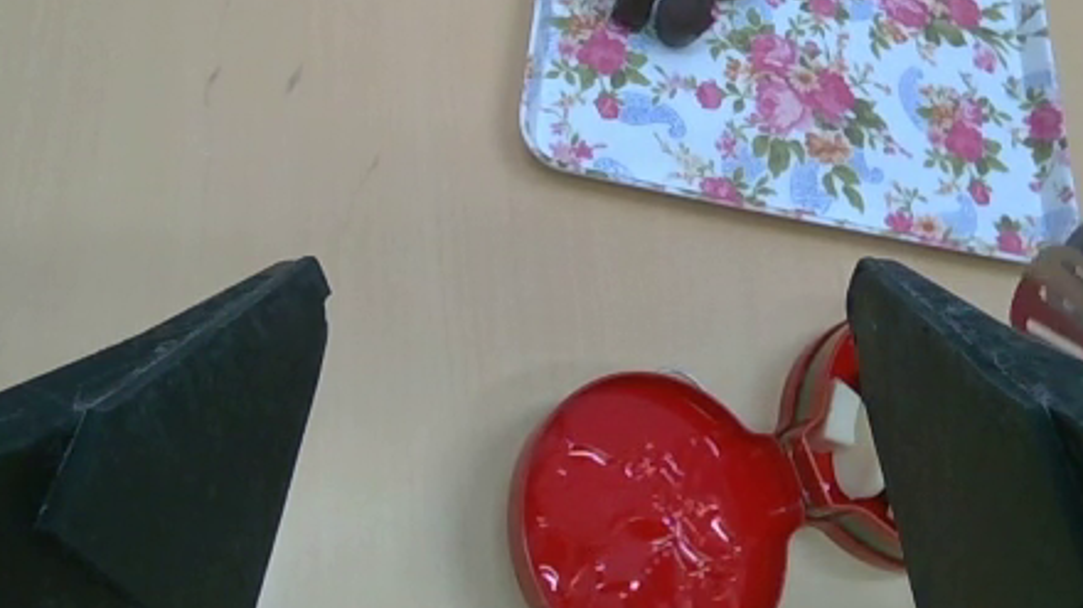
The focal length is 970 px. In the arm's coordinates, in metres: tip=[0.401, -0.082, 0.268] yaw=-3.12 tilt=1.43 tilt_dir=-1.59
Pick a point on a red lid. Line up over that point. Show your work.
Red lid: pixel (658, 513)
Spot straight below the gripper: (431, 544)
Offset right in the image ~ 0.081 m
Offset up in the image ~ 0.011 m
Image right, in the arm's axes = (cos(yaw), sin(yaw)) = (cos(-3.12), sin(-3.12)) = (-1.000, -0.022)
Image up, in the arm's axes = (-sin(yaw), cos(yaw)) = (0.022, -1.000)
Move = offset right * image right + offset up * image up = 0.081 * (-1.000, -0.022) + 0.011 * (0.022, -1.000) = (-0.081, -0.013) m
Goal = tip + move = (0.401, -0.082) + (-0.081, -0.013) = (0.320, -0.095) m
Length of the move = sqrt((-0.081)**2 + (-0.013)**2) = 0.082 m
Lined up before moving (within 0.02 m)? 0.082 >= 0.02, so no
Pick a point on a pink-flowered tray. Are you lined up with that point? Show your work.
Pink-flowered tray: pixel (872, 94)
Spot straight below the gripper: (431, 544)
Offset right in the image ~ 0.208 m
Offset up in the image ~ 0.233 m
Image right, in the arm's axes = (cos(yaw), sin(yaw)) = (cos(-3.12), sin(-3.12)) = (-1.000, -0.022)
Image up, in the arm's axes = (-sin(yaw), cos(yaw)) = (0.022, -1.000)
Move = offset right * image right + offset up * image up = 0.208 * (-1.000, -0.022) + 0.233 * (0.022, -1.000) = (-0.203, -0.238) m
Goal = tip + move = (0.401, -0.082) + (-0.203, -0.238) = (0.198, -0.320) m
Length of the move = sqrt((-0.203)**2 + (-0.238)**2) = 0.313 m
Lined up (within 0.02 m)? 0.313 >= 0.02, so no
